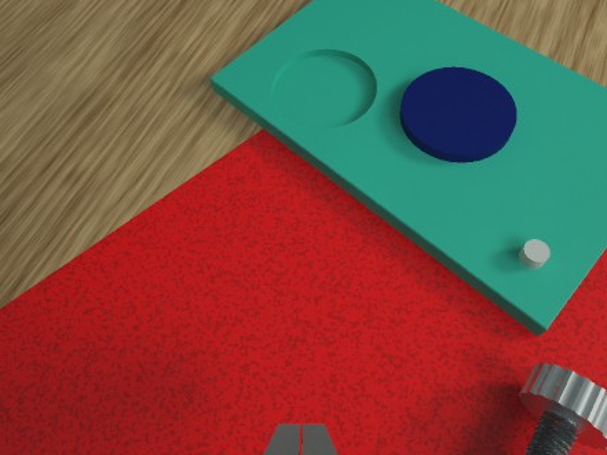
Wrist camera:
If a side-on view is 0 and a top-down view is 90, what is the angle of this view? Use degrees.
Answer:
63 degrees
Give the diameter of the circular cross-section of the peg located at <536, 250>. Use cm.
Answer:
1 centimetre
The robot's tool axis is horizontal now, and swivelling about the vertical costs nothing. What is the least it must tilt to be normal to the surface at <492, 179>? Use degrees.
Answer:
90 degrees
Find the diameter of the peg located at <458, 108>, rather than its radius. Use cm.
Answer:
5 centimetres
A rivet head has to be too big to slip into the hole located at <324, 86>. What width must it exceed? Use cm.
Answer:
5 centimetres
